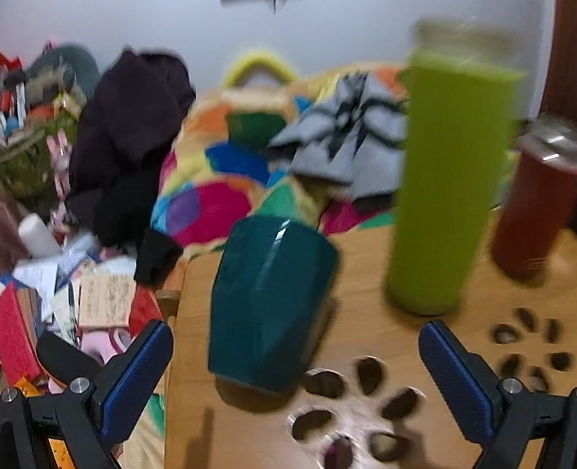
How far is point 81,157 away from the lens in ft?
2.164

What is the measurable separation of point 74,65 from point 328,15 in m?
1.368

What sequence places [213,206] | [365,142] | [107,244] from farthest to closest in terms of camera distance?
[107,244], [213,206], [365,142]

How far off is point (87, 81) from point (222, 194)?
1370 millimetres

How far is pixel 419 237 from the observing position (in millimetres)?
157

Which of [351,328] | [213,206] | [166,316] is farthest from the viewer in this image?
[213,206]

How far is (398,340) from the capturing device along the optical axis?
0.178m

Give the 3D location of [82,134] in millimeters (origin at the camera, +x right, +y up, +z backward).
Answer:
(-574, 278, -642)

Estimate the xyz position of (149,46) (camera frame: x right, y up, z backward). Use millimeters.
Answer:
(-748, 1001, -1215)

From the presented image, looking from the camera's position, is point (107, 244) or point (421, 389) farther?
point (107, 244)

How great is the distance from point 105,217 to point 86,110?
35.5cm

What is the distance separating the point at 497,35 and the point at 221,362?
0.207m

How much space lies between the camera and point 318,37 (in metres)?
1.328

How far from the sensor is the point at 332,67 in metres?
1.460

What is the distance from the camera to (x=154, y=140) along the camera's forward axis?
657 mm

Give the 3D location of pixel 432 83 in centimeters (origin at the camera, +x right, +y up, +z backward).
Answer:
(6.2, 6.6, -10.5)

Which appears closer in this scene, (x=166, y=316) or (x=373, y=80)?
(x=166, y=316)

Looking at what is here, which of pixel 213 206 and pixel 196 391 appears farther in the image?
pixel 213 206

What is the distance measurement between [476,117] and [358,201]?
0.908 ft

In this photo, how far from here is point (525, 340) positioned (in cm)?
15.3

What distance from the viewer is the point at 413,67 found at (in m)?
0.112

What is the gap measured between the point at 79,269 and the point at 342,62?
1574mm

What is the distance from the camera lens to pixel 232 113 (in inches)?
25.96
